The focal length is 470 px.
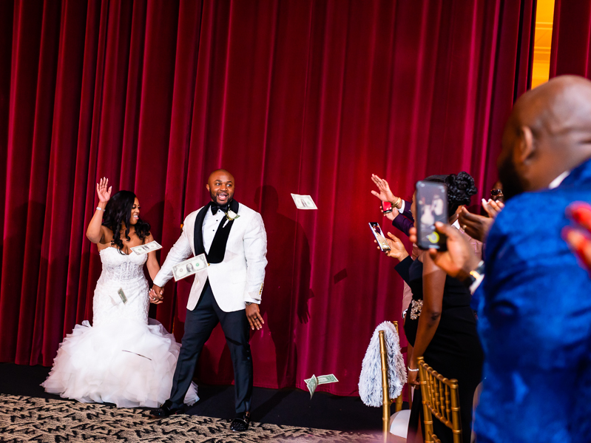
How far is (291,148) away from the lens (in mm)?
3967

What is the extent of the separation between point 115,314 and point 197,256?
94cm

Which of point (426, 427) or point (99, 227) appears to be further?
point (99, 227)

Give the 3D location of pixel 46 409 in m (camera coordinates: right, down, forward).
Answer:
(-1.64, 1.24, 3.07)

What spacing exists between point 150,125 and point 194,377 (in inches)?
87.6

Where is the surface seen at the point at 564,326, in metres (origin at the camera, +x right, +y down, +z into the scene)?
(0.39, 0.15, 0.70)

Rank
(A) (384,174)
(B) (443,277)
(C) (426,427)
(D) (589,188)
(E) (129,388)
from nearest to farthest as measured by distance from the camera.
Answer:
(D) (589,188) → (C) (426,427) → (B) (443,277) → (E) (129,388) → (A) (384,174)

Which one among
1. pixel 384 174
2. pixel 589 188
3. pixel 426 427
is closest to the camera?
pixel 589 188

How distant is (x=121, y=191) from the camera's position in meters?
3.84

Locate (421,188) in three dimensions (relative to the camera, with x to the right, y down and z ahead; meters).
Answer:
(0.27, -0.07, 1.00)

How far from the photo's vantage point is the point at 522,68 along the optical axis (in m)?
3.68

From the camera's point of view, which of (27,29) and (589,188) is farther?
(27,29)

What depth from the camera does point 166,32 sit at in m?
4.12

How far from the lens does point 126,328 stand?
11.5ft

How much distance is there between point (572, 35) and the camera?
3.69 meters

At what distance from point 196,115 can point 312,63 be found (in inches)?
42.7

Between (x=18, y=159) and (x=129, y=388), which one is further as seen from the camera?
(x=18, y=159)

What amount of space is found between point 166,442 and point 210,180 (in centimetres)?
175

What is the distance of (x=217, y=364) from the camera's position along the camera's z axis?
3977mm

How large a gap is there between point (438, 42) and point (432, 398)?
3.11m

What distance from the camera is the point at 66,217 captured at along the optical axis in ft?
14.0

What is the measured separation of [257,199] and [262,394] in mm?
1589

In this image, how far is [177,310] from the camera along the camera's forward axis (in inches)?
159
